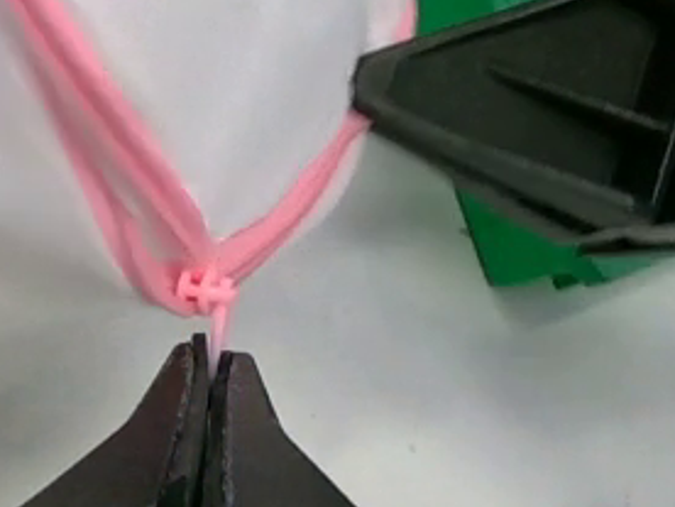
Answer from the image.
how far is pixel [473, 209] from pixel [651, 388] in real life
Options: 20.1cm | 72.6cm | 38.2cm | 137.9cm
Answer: 20.1cm
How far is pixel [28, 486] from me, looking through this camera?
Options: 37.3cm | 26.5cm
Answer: 26.5cm
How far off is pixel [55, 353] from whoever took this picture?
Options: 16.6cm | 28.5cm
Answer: 28.5cm
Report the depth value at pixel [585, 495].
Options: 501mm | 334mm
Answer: 501mm
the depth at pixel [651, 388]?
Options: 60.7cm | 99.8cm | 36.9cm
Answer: 60.7cm
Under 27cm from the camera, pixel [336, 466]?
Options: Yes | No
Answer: No
